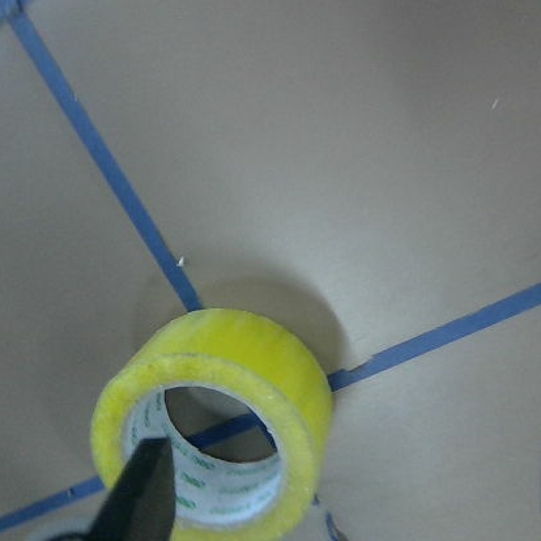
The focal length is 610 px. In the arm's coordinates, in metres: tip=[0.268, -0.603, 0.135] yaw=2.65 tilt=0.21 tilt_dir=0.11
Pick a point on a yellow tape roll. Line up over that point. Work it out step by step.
Yellow tape roll: at (233, 352)
Where the gripper would land: (385, 280)
Gap right in the picture ≈ -0.066 m
Gap up in the picture ≈ -0.024 m
Picture right, in the arm's axes = (cos(yaw), sin(yaw)) = (cos(2.65), sin(2.65)) = (-0.882, 0.472)
Picture up, in the arm's axes = (-sin(yaw), cos(yaw)) = (-0.472, -0.882)
Move = gap right × picture right + gap up × picture up = -0.066 × (-0.882, 0.472) + (-0.024) × (-0.472, -0.882) = (0.070, -0.010) m
Goal = tip + move = (0.268, -0.603) + (0.070, -0.010) = (0.338, -0.613) m
Length of the move = √(0.070² + (-0.010)²) = 0.071 m
Lined up already (within 0.02 m)? 0.071 ≥ 0.02, so no
